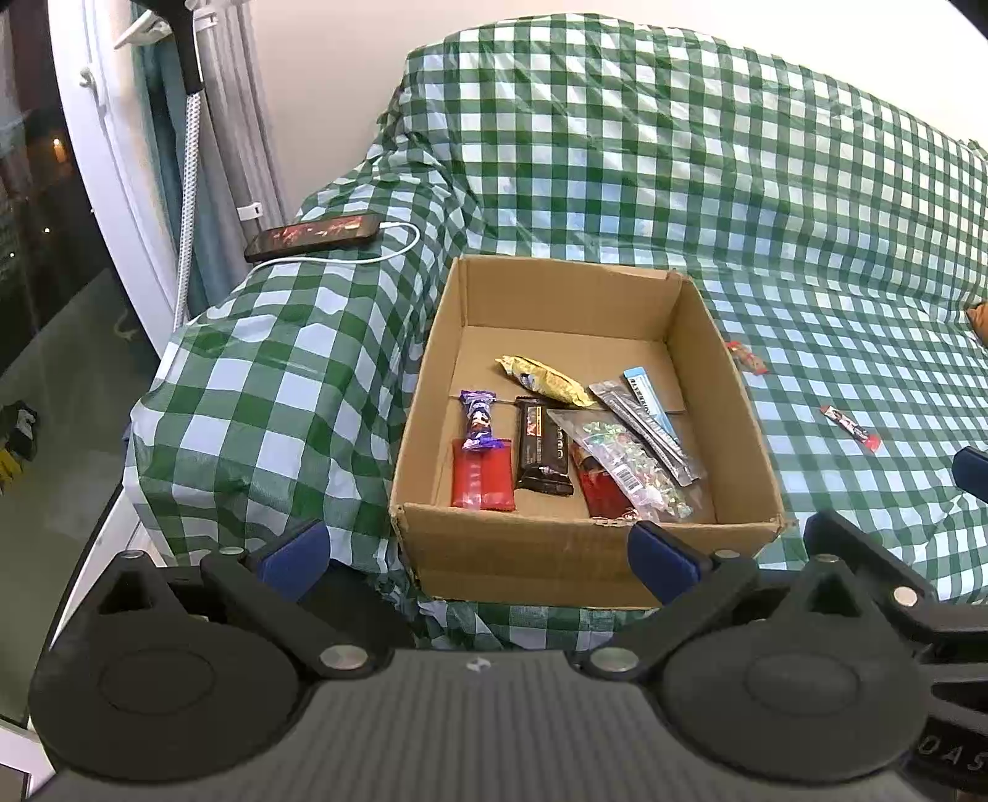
- Where would you grab the phone, its right or left side, to pull it out toward the nearest side edge of the image?
[A] left
[B] right
- A
- Which way should the phone slide to reach the farther side edge of the photo, right or left?
[A] right
[B] left
- A
- Laying a cloth over one half of the frame, right or left, which half leaves the grey stick sachet located at <649, 433> covered?
[A] right
[B] left
- A
- Picture a shutter sliding down over the image from the top. Which gets covered first: the dark brown bar or the phone?
[A] the phone
[B] the dark brown bar
- A
- With the photo rotated by two full turns, is the red packet located at <482, 475> to the right or left of the grey stick sachet located at <649, 433>?
[A] left
[B] right
- A
